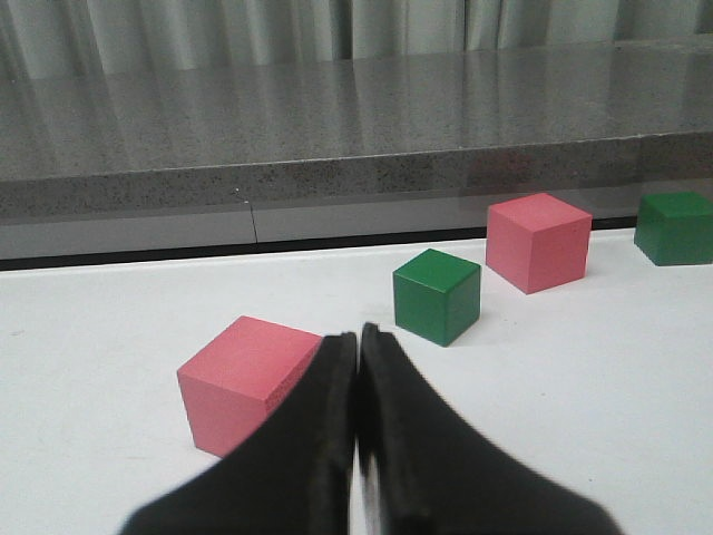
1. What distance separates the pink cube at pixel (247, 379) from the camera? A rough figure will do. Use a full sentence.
In this image, the depth of the pink cube at pixel (247, 379) is roughly 0.29 meters.
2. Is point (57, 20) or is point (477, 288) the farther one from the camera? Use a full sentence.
In terms of distance to the camera, between point (57, 20) and point (477, 288) the larger belongs to point (57, 20).
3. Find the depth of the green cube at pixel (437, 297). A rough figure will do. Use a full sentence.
The z-distance from the camera to the green cube at pixel (437, 297) is 0.38 meters.
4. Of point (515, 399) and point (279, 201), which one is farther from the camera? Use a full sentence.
As for point (279, 201) and point (515, 399), the farther away is point (279, 201).
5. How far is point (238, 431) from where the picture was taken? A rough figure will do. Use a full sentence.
The camera's distance to point (238, 431) comes out to 0.30 meters.
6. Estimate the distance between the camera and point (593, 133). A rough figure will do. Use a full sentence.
The z-distance from the camera to point (593, 133) is 0.53 meters.
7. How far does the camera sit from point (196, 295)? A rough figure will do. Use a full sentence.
From where the picture was taken, point (196, 295) is about 0.49 meters away.
